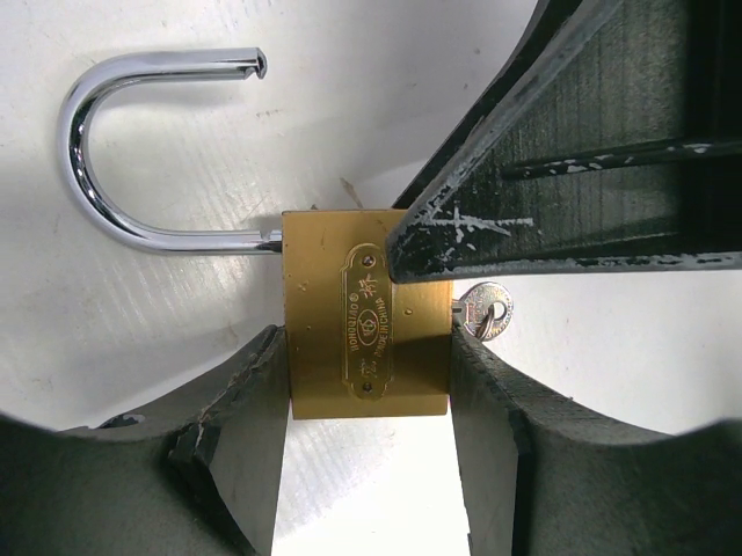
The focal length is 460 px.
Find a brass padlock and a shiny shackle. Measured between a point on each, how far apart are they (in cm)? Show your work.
Brass padlock: pixel (369, 338), depth ≈ 13.6 cm
Shiny shackle: pixel (114, 74), depth ≈ 13.5 cm
Gap in the image plane ≈ 11.0 cm
Depth gap = 13.6 − 13.5 = 0.1 cm
Straight-line distance = √(gap in the image plane² + depth gap²) = √(11.0² + 0.1²) = 11.0 cm
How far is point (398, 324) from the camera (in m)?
0.14
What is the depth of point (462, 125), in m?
0.14
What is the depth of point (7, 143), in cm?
12.5
